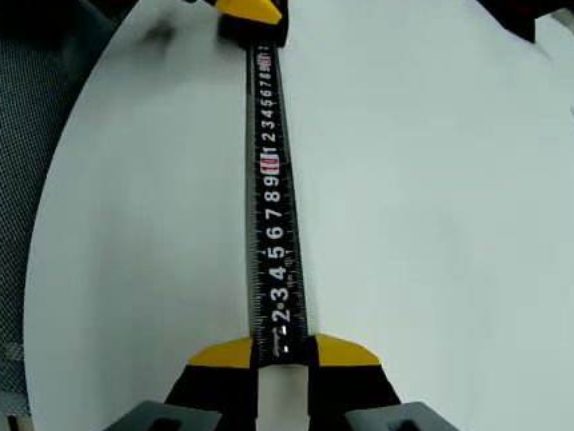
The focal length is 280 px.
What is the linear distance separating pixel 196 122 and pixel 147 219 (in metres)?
0.07

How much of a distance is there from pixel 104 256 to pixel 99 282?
1.6cm

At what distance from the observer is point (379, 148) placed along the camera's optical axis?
6.73 inches

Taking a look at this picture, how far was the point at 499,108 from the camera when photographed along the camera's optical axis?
19.2cm

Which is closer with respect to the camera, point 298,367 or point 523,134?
point 298,367

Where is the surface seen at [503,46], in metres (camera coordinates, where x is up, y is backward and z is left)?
(0.221, -0.242, -0.293)

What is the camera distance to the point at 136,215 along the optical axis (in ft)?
0.51

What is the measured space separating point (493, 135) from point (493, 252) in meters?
0.10

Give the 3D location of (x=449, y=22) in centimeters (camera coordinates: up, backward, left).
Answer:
(24.0, -25.0, -20.6)

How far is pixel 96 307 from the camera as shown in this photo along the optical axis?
0.13 m

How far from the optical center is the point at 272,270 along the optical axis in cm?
12.1

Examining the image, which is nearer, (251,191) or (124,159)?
(251,191)

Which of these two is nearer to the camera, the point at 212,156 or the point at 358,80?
the point at 212,156

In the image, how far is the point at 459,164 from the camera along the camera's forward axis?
0.17 meters

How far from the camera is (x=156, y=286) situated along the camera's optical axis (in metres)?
0.14

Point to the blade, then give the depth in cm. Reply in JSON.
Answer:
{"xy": [270, 194], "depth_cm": 13.6}

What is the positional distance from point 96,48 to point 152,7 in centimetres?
9.5

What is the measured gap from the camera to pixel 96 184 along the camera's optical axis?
16.2 cm
